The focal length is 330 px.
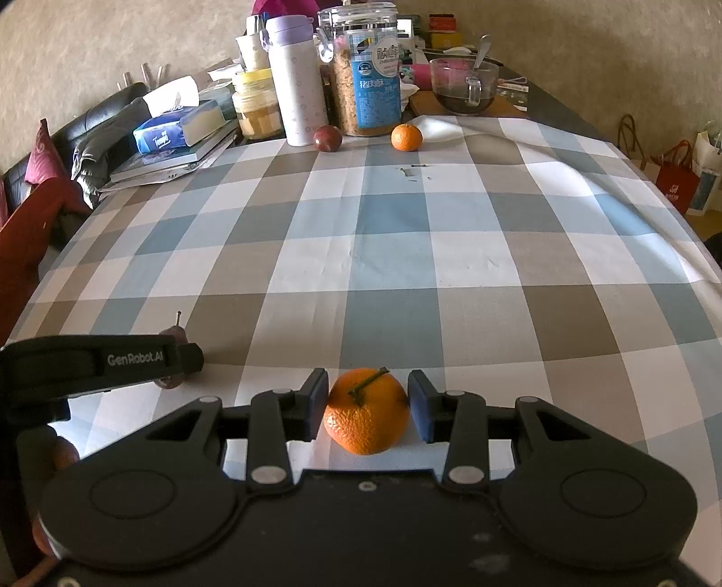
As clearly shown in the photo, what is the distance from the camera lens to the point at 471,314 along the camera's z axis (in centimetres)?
21.5

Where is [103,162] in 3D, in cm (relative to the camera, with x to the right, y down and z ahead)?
(-62.2, -31.3, 55.8)

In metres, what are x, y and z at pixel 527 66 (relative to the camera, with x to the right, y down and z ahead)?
(0.714, -1.040, 1.135)

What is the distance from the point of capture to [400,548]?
1.57 inches

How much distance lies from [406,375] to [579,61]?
172.3 cm

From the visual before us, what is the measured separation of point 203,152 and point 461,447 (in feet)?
1.79

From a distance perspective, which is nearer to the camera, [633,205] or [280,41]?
[633,205]

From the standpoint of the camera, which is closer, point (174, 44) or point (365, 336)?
point (365, 336)

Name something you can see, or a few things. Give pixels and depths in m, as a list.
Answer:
- spoon (483, 49): 0.301 m
- blue label (366, 72): 0.348 m
- small yellow-lidded jar (255, 106): 0.426 m
- stemmed tangerine (367, 411): 0.130 m
- white-purple flask (296, 81): 0.359 m

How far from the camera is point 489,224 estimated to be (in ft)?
0.90

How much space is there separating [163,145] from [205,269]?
0.38 m

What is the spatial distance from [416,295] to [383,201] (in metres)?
0.12

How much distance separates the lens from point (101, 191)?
47.1 cm

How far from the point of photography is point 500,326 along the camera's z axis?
0.21 m

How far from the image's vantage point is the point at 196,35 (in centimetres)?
106.8

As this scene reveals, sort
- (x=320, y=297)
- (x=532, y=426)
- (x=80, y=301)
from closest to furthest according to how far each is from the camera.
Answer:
(x=532, y=426), (x=320, y=297), (x=80, y=301)

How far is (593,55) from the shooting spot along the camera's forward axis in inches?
39.59

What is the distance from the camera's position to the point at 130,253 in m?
0.31
